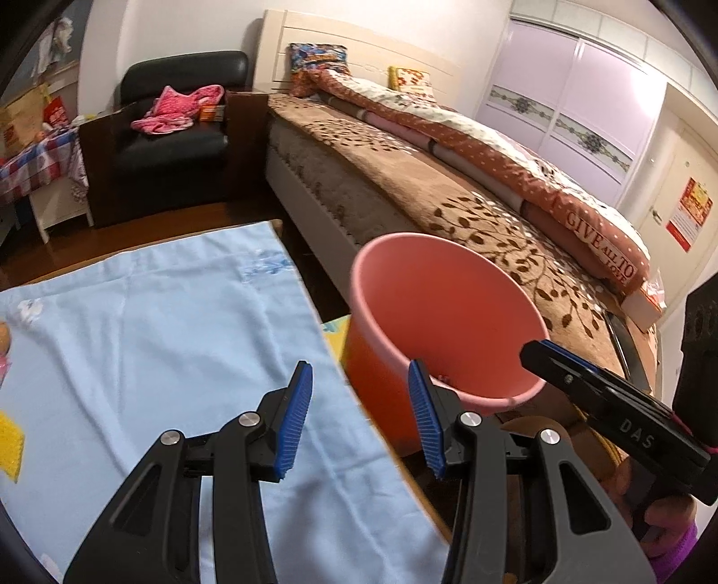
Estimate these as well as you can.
Q: Compute the depth of point (267, 174) in camera coordinates. Give it in centimeters. Return JSON.
A: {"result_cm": 120.0}
Q: Is it more than 7.2cm from the camera to the light blue cloth at (148, 341)? Return JSON.
A: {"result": true}
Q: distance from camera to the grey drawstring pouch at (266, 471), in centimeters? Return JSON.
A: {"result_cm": null}
Q: need distance point (354, 112) to point (186, 230)
Give it in centimeters. Return JSON.
A: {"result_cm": 86.9}
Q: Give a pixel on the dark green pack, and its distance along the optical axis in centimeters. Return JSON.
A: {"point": null, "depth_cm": null}
